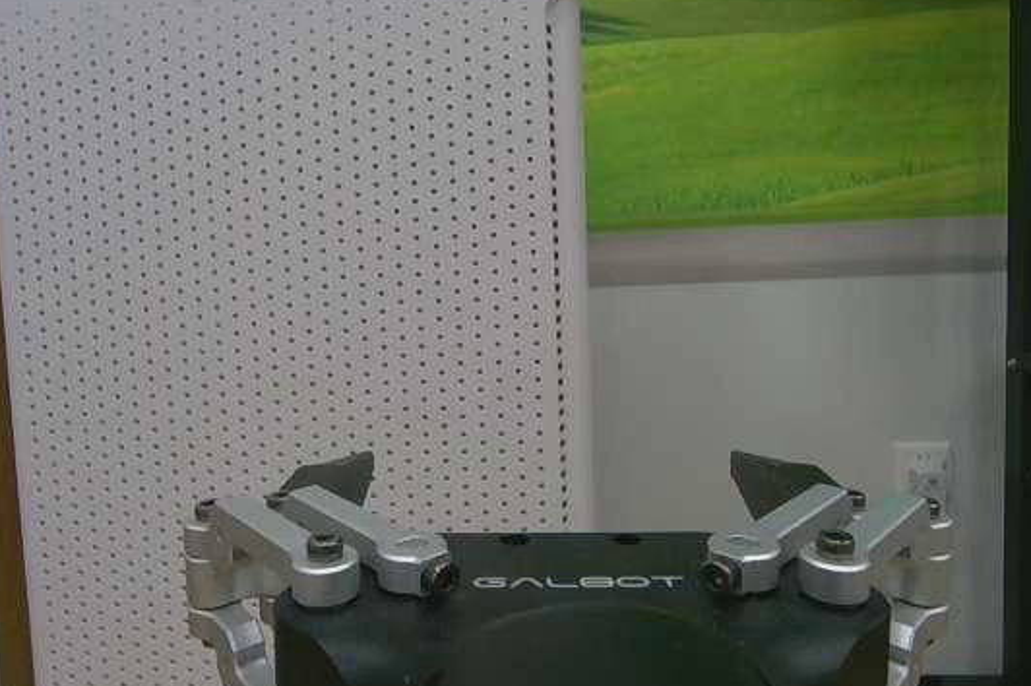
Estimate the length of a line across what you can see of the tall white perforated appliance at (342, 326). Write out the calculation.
Real size ≈ 55.2 cm
Opposite edges: (9, 351), (587, 308)
Apparent size = √((587 − 9)² + (351 − 308)²) = 580 px
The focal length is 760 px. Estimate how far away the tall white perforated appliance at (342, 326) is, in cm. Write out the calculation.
Distance from the camera = focal length × real size / apparent size = 760 × 55.2 / 580 = 72.3 cm
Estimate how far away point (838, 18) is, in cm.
113.2
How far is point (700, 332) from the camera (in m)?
1.195
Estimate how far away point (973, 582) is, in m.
1.184
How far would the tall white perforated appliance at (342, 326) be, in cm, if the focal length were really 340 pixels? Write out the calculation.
Distance from the camera = focal length × real size / apparent size = 340 × 55.2 / 580 = 32.4 cm
